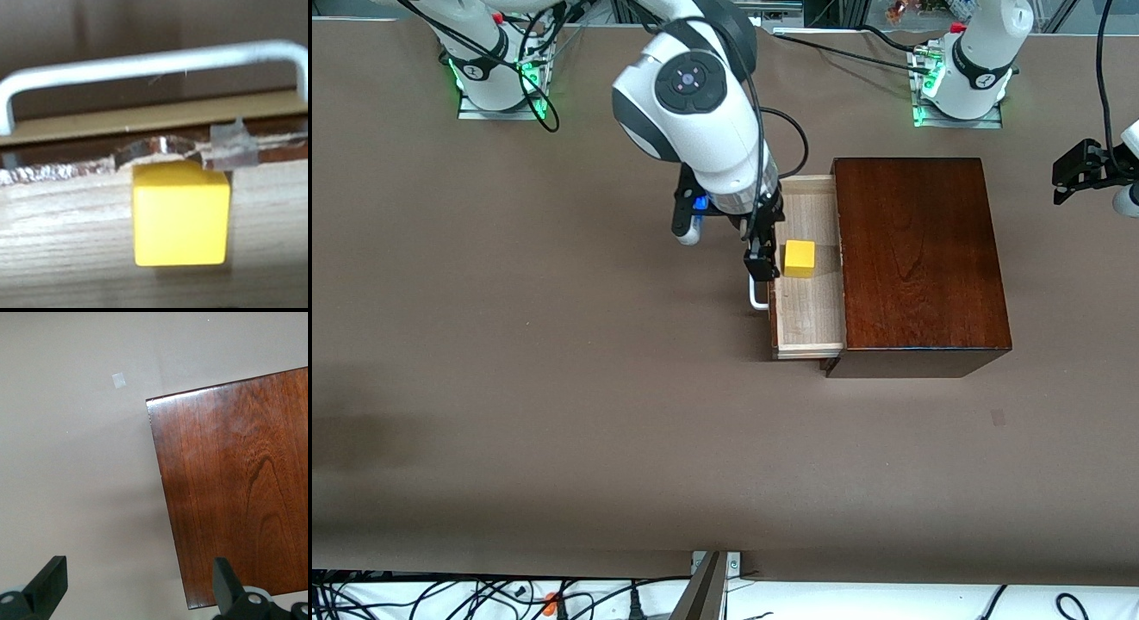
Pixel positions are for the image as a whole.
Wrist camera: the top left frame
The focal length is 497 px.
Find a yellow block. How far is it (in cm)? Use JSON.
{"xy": [180, 213], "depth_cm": 25.7}
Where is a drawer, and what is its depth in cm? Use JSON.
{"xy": [67, 271], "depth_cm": 33.1}
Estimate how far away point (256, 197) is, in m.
0.31
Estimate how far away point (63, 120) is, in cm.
26.8
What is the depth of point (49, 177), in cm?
23.0
